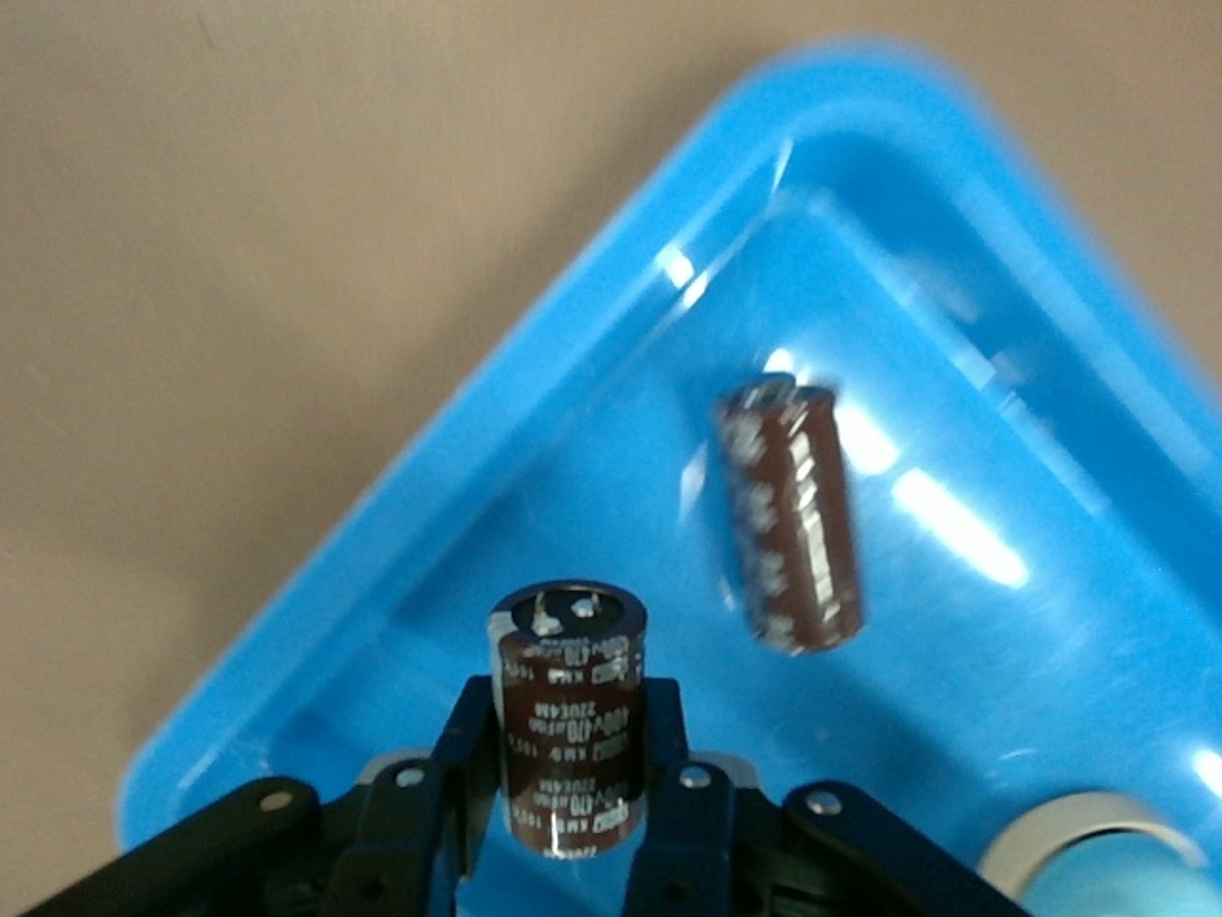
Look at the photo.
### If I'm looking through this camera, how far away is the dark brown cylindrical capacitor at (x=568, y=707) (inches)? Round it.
About 5 in.

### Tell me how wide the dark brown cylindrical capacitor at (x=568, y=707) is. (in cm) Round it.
3 cm, roughly.

